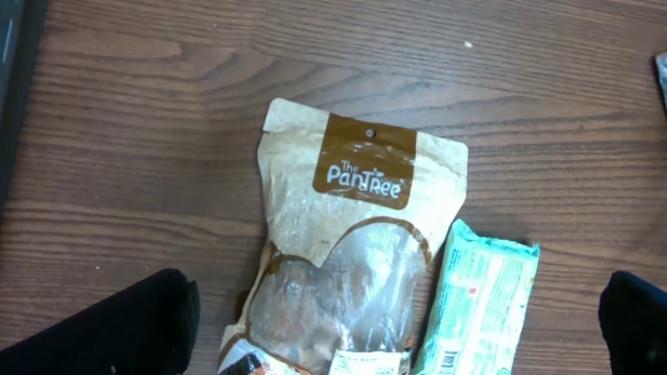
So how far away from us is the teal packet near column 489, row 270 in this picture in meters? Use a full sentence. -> The camera is 0.304 meters from the teal packet near column 489, row 270.
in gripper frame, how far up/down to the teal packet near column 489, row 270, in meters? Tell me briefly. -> Shift 0.142 meters down.
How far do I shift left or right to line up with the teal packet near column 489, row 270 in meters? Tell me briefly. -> 0.076 meters right, more or less.
